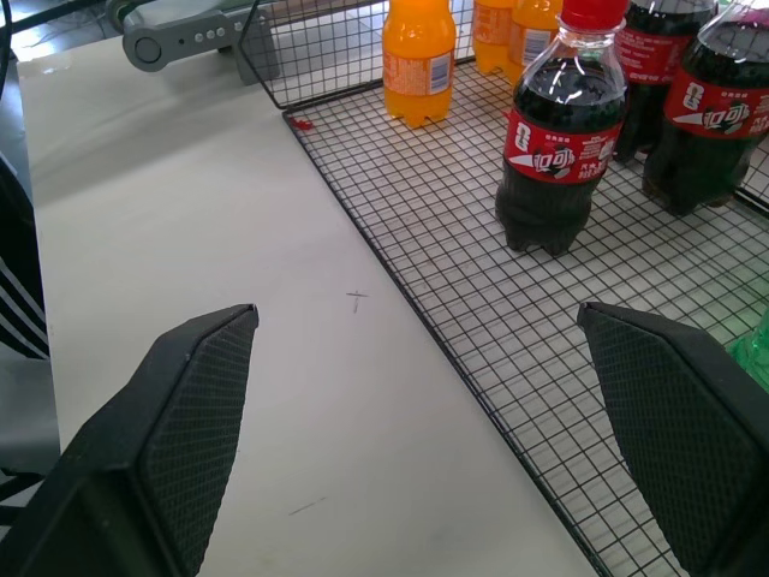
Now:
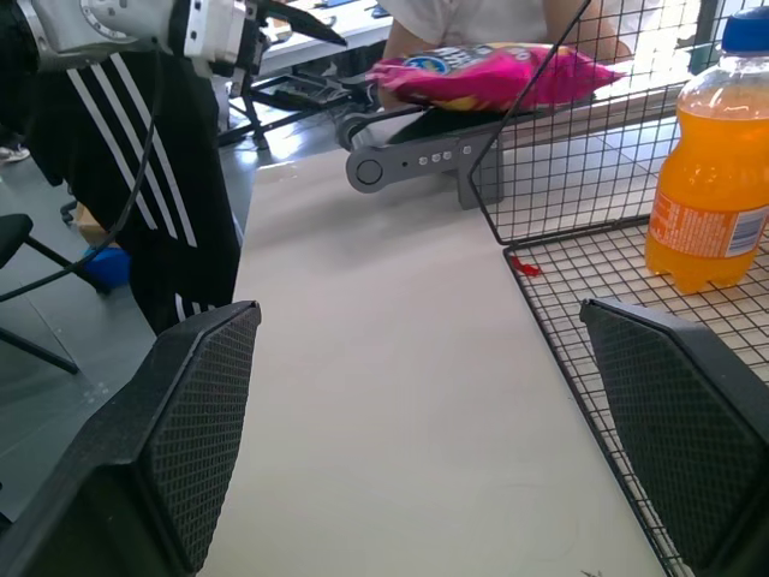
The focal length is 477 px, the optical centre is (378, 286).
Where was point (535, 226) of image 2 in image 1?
[305, 90]
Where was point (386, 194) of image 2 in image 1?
[170, 76]
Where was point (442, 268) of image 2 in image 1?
[232, 133]
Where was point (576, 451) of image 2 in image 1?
[342, 234]
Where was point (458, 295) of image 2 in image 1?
[248, 151]
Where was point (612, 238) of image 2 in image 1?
[365, 96]
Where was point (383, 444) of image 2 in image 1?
[203, 259]
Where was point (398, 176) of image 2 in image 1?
[177, 54]
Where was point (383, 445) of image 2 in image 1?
[204, 260]
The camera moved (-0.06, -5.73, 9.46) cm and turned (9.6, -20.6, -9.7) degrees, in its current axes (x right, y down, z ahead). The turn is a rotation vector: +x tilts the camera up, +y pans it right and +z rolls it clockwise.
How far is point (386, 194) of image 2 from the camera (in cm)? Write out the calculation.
Same point in image 1: (170, 76)
Lens distortion: small
With the camera's turn undone = (170, 76) rotated by (-9.6, 20.6, 9.7) degrees = (385, 163)
Disparity in y = 163 - 194 = -31 px
Pixels from centre = 163 - 286 = -123 px
Depth = (focal length * move down - pixels from centre * move ahead) / disparity = (477 * (-5.73) - (-123) * 9.46) / (-31) = (-2733.21 - (-1163.58)) / (-31) = -1569.63 / (-31) = 50.6 cm
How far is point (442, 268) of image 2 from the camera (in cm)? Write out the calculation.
Same point in image 1: (232, 133)
Lens distortion: small
With the camera's turn undone = (232, 133) rotated by (-9.6, 20.6, 9.7) degrees = (429, 215)
Disparity in y = 215 - 268 = -53 px
Pixels from centre = 215 - 286 = -71 px
Depth = (focal length * move down - pixels from centre * move ahead) / disparity = (477 * (-5.73) - (-71) * 9.46) / (-53) = (-2733.21 - (-671.66)) / (-53) = -2061.55 / (-53) = 38.9 cm
